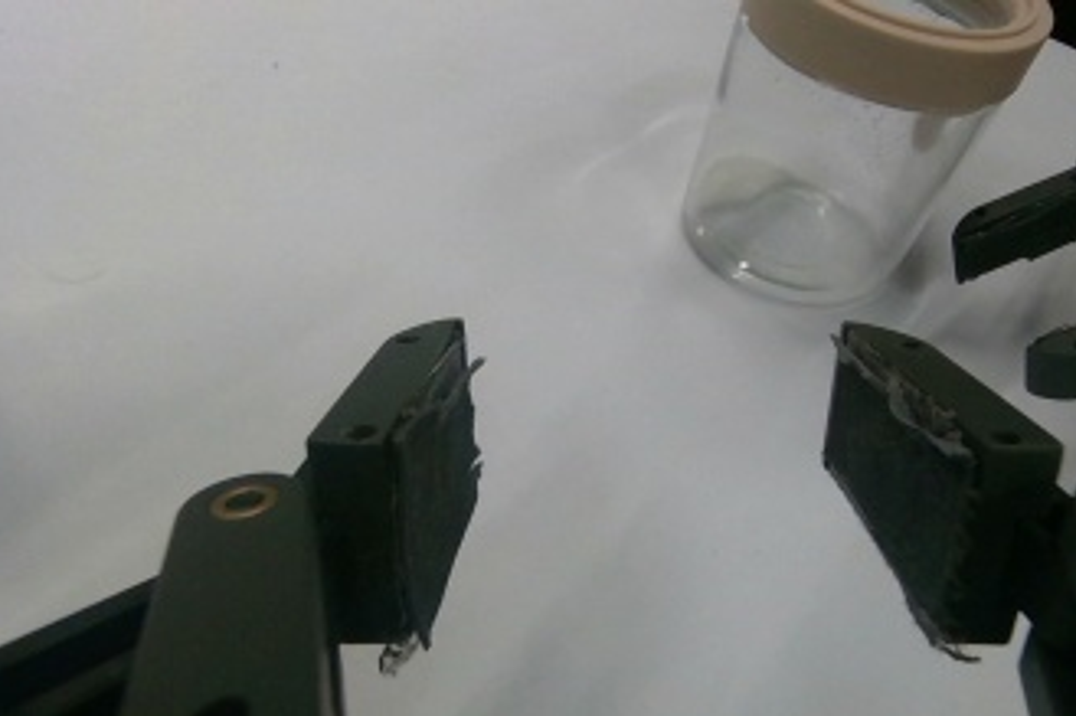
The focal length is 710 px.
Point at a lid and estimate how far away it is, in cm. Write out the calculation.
Position in the image: (930, 63)
Edges: (780, 57), (1031, 57)
Size in pixels = 1031 - 780 = 251 px
True size ≈ 6.1 cm
Depth = focal length × true size / size in pixels = 710 × 6.1 / 251 = 17.3 cm
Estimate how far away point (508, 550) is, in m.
0.174
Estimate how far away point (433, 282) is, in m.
0.224
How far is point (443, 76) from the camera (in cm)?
29.5
